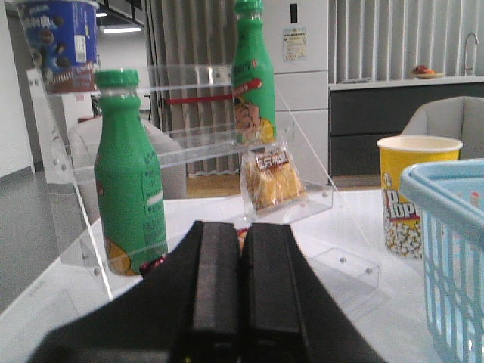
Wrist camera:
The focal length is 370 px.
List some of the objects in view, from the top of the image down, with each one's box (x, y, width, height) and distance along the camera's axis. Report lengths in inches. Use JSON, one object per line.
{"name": "green bottle", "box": [232, 0, 44, 144], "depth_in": 21.4}
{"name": "blue cylindrical container", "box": [16, 0, 82, 93], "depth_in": 17.5}
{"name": "green bottle", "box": [95, 70, 72, 205], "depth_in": 14.4}
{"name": "gray chair", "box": [401, 96, 83, 63], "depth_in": 64.4}
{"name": "yellow popcorn cup", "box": [377, 135, 85, 124], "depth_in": 23.2}
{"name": "packaged bread snack", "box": [240, 146, 67, 68], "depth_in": 20.2}
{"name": "light blue plastic basket", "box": [400, 159, 84, 204], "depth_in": 12.4}

